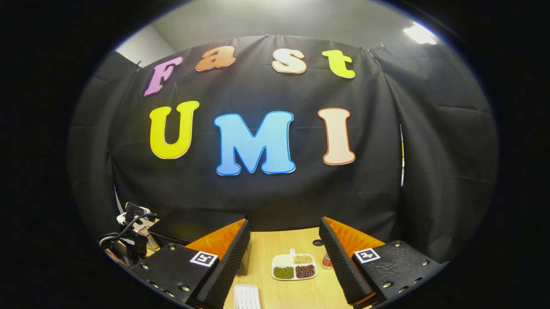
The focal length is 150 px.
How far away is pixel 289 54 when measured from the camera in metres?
0.63

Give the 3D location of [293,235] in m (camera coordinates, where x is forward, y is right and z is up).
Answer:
(0.550, 0.080, -0.405)

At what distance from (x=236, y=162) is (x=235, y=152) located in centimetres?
4.6

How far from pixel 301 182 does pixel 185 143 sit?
1.845 feet

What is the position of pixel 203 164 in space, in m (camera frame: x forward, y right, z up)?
(0.585, -0.316, -0.044)

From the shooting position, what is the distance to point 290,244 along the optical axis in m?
0.48

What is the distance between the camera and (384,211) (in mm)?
589

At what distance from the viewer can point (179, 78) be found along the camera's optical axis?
563 millimetres

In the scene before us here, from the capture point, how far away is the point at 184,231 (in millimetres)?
551

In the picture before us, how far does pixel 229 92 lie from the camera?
593 mm

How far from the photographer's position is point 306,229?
1.922 feet

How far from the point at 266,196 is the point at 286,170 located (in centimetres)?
15.3

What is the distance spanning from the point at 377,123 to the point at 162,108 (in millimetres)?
1124

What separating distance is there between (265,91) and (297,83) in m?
0.16

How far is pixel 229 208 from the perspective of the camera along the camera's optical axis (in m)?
0.59

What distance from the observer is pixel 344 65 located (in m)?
0.64

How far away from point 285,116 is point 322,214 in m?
0.54

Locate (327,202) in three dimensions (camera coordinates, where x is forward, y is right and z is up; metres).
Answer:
(0.606, 0.243, -0.253)
